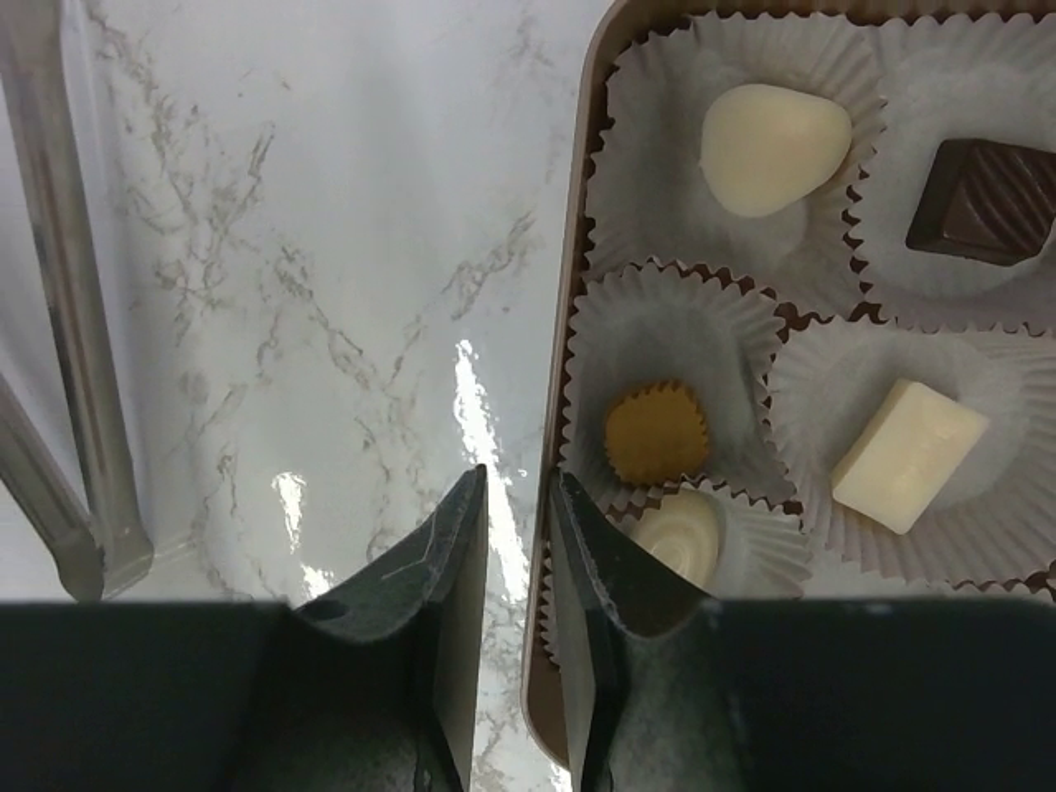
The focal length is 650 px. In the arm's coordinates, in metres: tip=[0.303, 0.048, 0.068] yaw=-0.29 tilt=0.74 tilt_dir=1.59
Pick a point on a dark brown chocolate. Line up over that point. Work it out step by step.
Dark brown chocolate: at (987, 202)
Spot straight below the gripper: (567, 433)
Error right in the picture ≈ 0.100 m
Error up in the picture ≈ 0.064 m
Picture right, in the arm's axes = (cos(yaw), sin(yaw)) = (cos(-0.29), sin(-0.29)) = (0.958, -0.286)
Picture up, in the arm's axes = (-sin(yaw), cos(yaw)) = (0.286, 0.958)
Move = error right · picture right + error up · picture up = 0.100 · (0.958, -0.286) + 0.064 · (0.286, 0.958) = (0.114, 0.033) m
Target = tip + move = (0.303, 0.048) + (0.114, 0.033) = (0.417, 0.081) m
Length of the move = √(0.114² + 0.033²) = 0.119 m
Lined up already (within 0.02 m)? 0.119 ≥ 0.02, so no
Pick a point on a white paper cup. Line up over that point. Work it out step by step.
White paper cup: at (650, 202)
Spot straight below the gripper: (567, 433)
Error right in the picture ≈ 0.027 m
Error up in the picture ≈ 0.067 m
Picture right, in the arm's axes = (cos(yaw), sin(yaw)) = (cos(-0.29), sin(-0.29)) = (0.958, -0.286)
Picture up, in the arm's axes = (-sin(yaw), cos(yaw)) = (0.286, 0.958)
Move = error right · picture right + error up · picture up = 0.027 · (0.958, -0.286) + 0.067 · (0.286, 0.958) = (0.045, 0.056) m
Target = tip + move = (0.303, 0.048) + (0.045, 0.056) = (0.348, 0.104) m
Length of the move = √(0.045² + 0.056²) = 0.072 m
Lined up already (within 0.02 m)? 0.072 ≥ 0.02, so no
